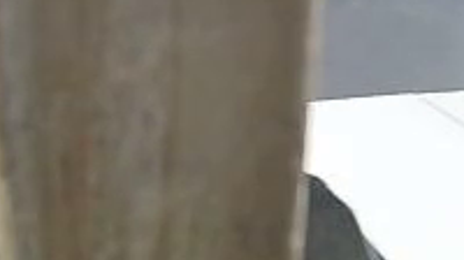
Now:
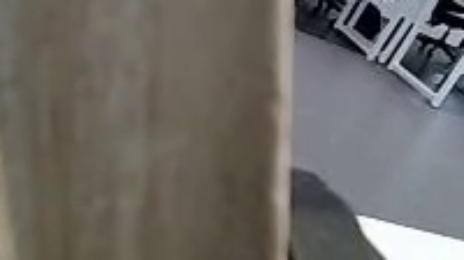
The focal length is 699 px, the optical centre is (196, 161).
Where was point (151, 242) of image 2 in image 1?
moved
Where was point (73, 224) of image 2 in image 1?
moved
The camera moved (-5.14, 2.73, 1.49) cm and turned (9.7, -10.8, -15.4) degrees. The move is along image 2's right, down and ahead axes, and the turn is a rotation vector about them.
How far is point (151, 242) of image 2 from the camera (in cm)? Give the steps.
In image 1: it moved, so can't triangulate
Depth by eye ≈ 5.9 cm
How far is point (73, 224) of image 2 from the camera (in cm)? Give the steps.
In image 1: it moved, so can't triangulate
Depth by eye ≈ 5.9 cm
